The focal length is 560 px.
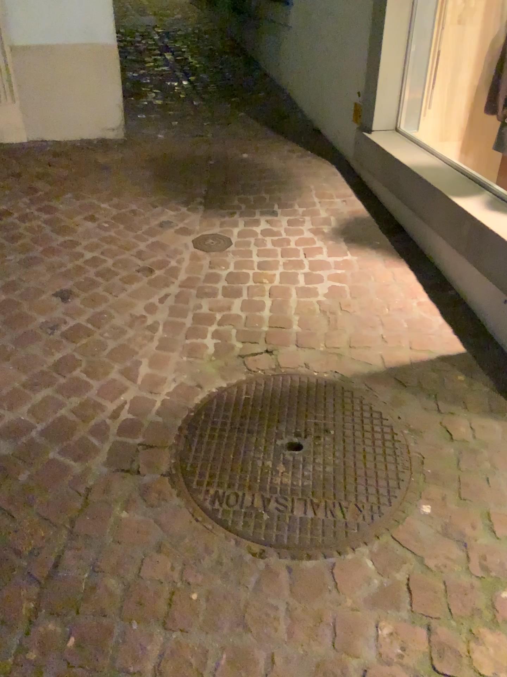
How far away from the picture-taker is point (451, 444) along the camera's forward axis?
1.69m

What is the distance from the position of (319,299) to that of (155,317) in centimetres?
68

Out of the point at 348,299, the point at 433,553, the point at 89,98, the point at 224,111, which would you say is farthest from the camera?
the point at 224,111

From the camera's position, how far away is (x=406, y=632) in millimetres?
1246

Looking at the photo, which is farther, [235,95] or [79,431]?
[235,95]

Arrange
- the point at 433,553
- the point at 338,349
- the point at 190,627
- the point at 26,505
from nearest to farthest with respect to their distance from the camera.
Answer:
the point at 190,627 → the point at 433,553 → the point at 26,505 → the point at 338,349

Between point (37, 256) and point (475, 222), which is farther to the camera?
point (37, 256)

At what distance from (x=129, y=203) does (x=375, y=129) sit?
4.67 feet

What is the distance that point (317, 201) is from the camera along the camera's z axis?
3131 mm

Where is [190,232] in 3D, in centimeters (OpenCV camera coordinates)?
(-31, -49, 281)

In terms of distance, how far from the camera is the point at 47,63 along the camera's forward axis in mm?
3406

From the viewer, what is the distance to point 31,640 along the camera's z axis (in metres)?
1.24

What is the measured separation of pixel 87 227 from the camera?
2756mm

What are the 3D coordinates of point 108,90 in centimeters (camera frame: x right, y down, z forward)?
(-93, -156, 364)

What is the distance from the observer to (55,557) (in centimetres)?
139

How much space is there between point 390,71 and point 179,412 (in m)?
2.25

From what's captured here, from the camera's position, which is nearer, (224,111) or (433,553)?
(433,553)

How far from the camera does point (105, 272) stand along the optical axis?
245 cm

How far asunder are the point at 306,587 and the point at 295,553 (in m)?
0.09

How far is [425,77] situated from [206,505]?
264cm

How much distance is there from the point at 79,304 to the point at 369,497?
136 centimetres

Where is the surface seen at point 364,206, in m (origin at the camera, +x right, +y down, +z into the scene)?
(0.61, -0.68, 3.07)

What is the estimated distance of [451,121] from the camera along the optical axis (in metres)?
3.23
